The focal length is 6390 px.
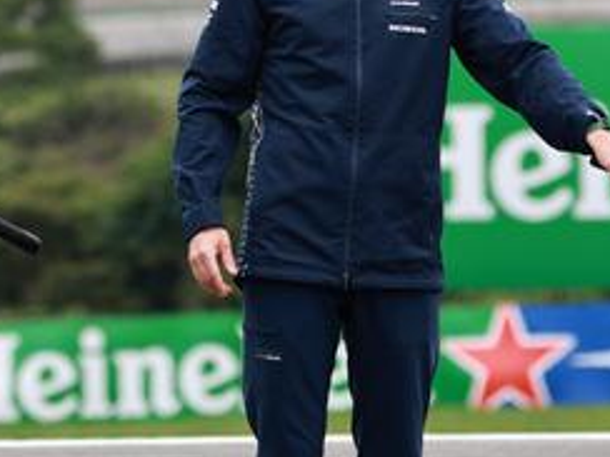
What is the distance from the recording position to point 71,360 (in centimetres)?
3552

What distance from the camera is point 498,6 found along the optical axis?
1297 cm

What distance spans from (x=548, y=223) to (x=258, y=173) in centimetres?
2461

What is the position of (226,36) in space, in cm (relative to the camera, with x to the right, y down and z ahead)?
(-16, -39, 1282)

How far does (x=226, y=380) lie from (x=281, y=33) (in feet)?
75.1

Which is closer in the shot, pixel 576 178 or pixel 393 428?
pixel 393 428

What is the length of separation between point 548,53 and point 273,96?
1.98 feet

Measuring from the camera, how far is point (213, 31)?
1284cm

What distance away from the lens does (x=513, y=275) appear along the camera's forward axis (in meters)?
37.4

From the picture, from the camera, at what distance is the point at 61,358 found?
116 ft

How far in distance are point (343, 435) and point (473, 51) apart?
1268 cm

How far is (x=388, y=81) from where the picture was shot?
499 inches

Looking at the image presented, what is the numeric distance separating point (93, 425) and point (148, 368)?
2.70 ft

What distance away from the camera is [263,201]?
12.7m

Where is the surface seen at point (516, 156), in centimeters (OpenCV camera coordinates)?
(122, -42, 3685)

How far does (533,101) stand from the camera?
12.9 metres

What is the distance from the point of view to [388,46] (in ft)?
41.6

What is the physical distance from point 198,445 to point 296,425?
1082 cm

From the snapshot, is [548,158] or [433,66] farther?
[548,158]

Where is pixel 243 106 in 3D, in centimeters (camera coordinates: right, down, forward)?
(-12, -25, 1298)

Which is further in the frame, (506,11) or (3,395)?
(3,395)
